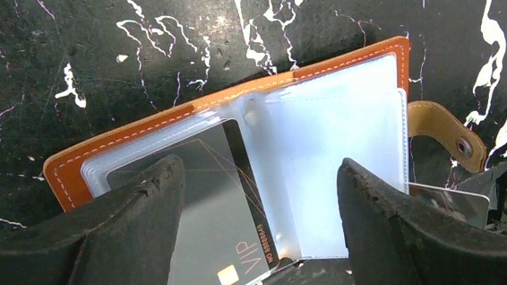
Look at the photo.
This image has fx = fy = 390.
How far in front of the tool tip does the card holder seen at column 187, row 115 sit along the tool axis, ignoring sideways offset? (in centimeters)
1.5 centimeters in the pointing direction.
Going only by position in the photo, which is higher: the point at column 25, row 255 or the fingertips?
In the photo, the fingertips appear higher than the point at column 25, row 255.
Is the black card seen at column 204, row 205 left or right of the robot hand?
Easy: left.
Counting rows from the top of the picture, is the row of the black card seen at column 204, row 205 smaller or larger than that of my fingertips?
The row number is larger for the black card seen at column 204, row 205.
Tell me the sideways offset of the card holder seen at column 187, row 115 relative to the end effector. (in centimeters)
Should be 2.7 centimeters left.
